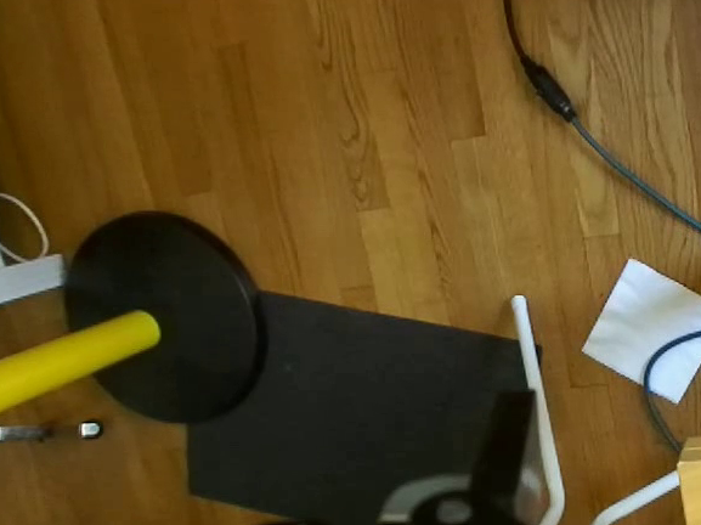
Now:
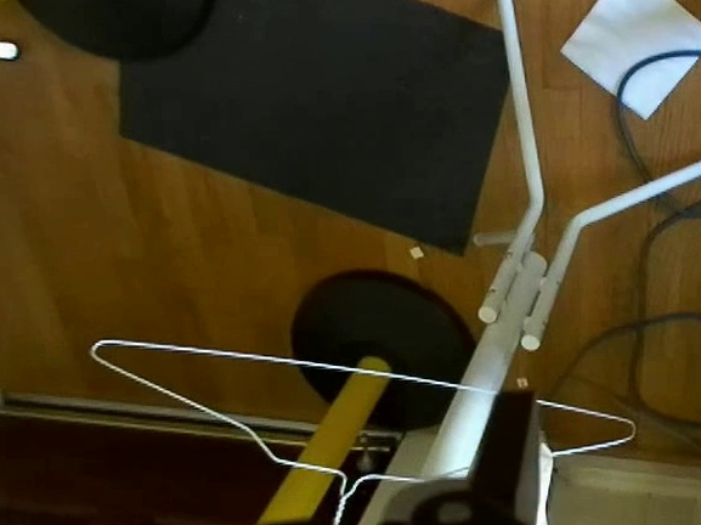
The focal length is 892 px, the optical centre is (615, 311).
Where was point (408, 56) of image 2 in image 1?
[441, 378]
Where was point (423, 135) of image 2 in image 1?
[463, 452]
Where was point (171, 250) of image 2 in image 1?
out of view
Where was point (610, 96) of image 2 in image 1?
[637, 386]
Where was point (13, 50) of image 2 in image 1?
[96, 428]
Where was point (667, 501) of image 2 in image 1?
out of view
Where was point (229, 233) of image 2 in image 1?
out of view
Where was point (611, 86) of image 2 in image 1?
[637, 376]
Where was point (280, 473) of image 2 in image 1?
out of view
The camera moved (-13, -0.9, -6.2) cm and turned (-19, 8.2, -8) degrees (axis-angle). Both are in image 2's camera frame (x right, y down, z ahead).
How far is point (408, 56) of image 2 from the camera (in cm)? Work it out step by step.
Same point in image 1: (441, 378)
Lens distortion: small
Without the rotation = (441, 378) rotated by (19, -8.2, 8) degrees = (307, 37)
Shift in x = 307 − 408 = -101 px
Pixels from centre = 307 − 615 = -308 px
Depth = (focal length × move right − pixels from centre × move ahead) ÷ shift = (892 × (-13) − (-308) × (-6.2)) ÷ (-101) = (-11596 − 1909.6) ÷ (-101) = -13505.6 ÷ (-101) = 133.7 cm
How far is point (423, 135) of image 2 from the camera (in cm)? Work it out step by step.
Same point in image 1: (463, 452)
Lens distortion: small
Without the rotation = (463, 452) rotated by (19, -8.2, 8) degrees = (327, 120)
Shift in x = 327 − 423 = -96 px
Pixels from centre = 327 − 615 = -288 px
Depth = (focal length × move right − pixels from centre × move ahead) ÷ shift = (892 × (-13) − (-288) × (-6.2)) ÷ (-96) = (-11596 − 1785.6) ÷ (-96) = -13381.6 ÷ (-96) = 139.4 cm
